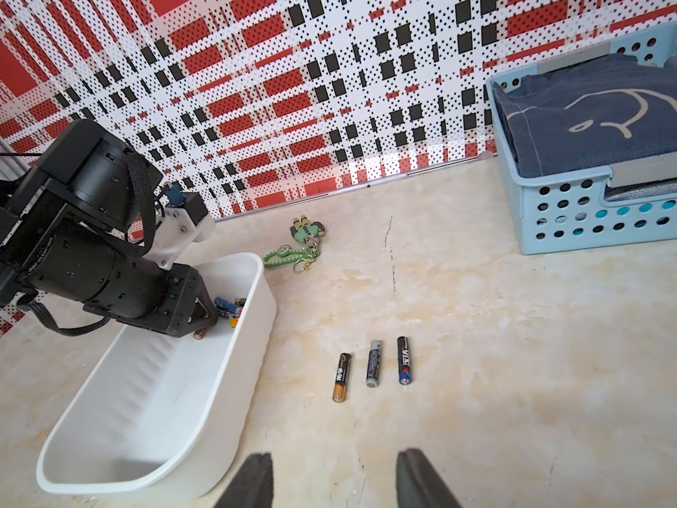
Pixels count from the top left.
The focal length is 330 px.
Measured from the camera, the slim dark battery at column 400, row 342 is 11.8 in away.
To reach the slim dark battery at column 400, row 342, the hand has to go right.
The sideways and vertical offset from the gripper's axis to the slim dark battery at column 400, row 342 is 2.4 in right and 3.4 in down.
